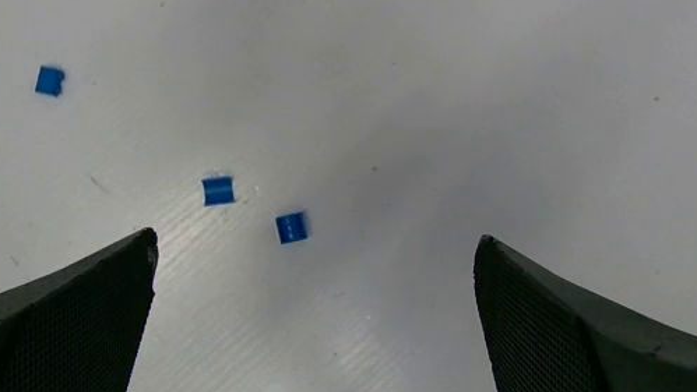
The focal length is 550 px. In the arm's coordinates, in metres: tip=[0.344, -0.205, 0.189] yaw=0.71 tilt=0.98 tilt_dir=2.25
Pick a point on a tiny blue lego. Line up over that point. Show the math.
Tiny blue lego: at (291, 223)
Going straight down, the gripper lands at: (314, 235)
Offset right in the picture ≈ -0.013 m
Offset up in the picture ≈ 0.008 m
Picture right, in the arm's axes = (cos(yaw), sin(yaw)) = (cos(0.71), sin(0.71)) = (0.758, 0.652)
Picture up, in the arm's axes = (-sin(yaw), cos(yaw)) = (-0.652, 0.758)
Move = offset right × picture right + offset up × picture up = -0.013 × (0.758, 0.652) + 0.008 × (-0.652, 0.758) = (-0.015, -0.002) m
New position = tip + move = (0.344, -0.205) + (-0.015, -0.002) = (0.329, -0.207) m
Distance to move = √((-0.015)² + (-0.002)²) = 0.015 m
Lined up to begin with (within 0.02 m)? 0.015 < 0.02, so yes
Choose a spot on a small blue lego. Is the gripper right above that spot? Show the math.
Small blue lego: at (217, 187)
Going straight down, the gripper lands at: (314, 235)
Offset right in the picture ≈ -0.057 m
Offset up in the picture ≈ 0.028 m
Picture right, in the arm's axes = (cos(yaw), sin(yaw)) = (cos(0.71), sin(0.71)) = (0.758, 0.652)
Picture up, in the arm's axes = (-sin(yaw), cos(yaw)) = (-0.652, 0.758)
Move = offset right × picture right + offset up × picture up = -0.057 × (0.758, 0.652) + 0.028 × (-0.652, 0.758) = (-0.061, -0.016) m
New position = tip + move = (0.344, -0.205) + (-0.061, -0.016) = (0.283, -0.221) m
Distance to move = √((-0.061)² + (-0.016)²) = 0.063 m
Lined up (within 0.02 m)? 0.063 ≥ 0.02, so no
